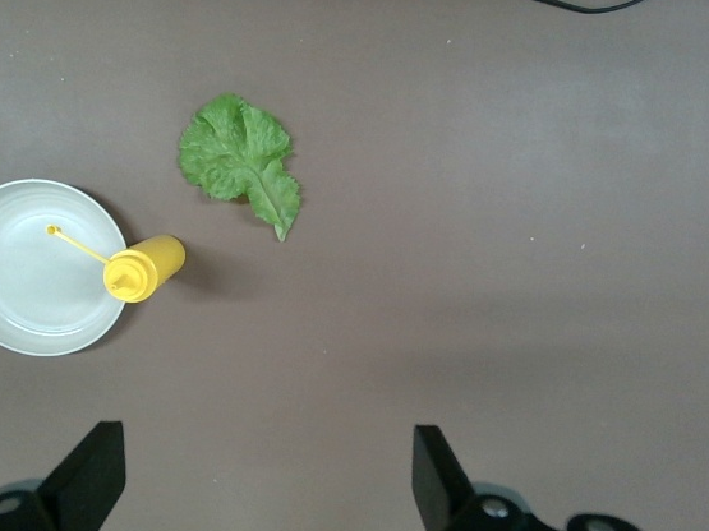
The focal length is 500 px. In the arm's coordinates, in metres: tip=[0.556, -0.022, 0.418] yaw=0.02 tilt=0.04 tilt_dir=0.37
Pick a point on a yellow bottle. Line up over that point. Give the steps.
Yellow bottle: at (147, 263)
Spot straight below the gripper: (279, 270)
Offset right in the picture: about -0.115 m
Offset up in the picture: about 0.026 m
Picture right, in the arm's axes = (cos(yaw), sin(yaw)) = (cos(0.02), sin(0.02)) = (1.000, 0.020)
Picture up, in the arm's axes = (-sin(yaw), cos(yaw)) = (-0.020, 1.000)
Move = offset right * picture right + offset up * picture up = -0.115 * (1.000, 0.020) + 0.026 * (-0.020, 1.000) = (-0.116, 0.024) m
New position = tip + move = (0.556, -0.022) + (-0.116, 0.024) = (0.440, 0.002) m
Length of the move = sqrt((-0.116)^2 + 0.024^2) = 0.118 m
Lined up to begin with (within 0.02 m)? 0.118 >= 0.02, so no
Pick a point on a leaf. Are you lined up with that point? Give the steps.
Leaf: at (235, 146)
Spot straight below the gripper: (279, 270)
Offset right in the picture: about -0.046 m
Offset up in the picture: about 0.142 m
Picture right, in the arm's axes = (cos(yaw), sin(yaw)) = (cos(0.02), sin(0.02)) = (1.000, 0.020)
Picture up, in the arm's axes = (-sin(yaw), cos(yaw)) = (-0.020, 1.000)
Move = offset right * picture right + offset up * picture up = -0.046 * (1.000, 0.020) + 0.142 * (-0.020, 1.000) = (-0.049, 0.141) m
New position = tip + move = (0.556, -0.022) + (-0.049, 0.141) = (0.507, 0.119) m
Length of the move = sqrt((-0.049)^2 + 0.141^2) = 0.149 m
Lined up (within 0.02 m)? 0.149 >= 0.02, so no
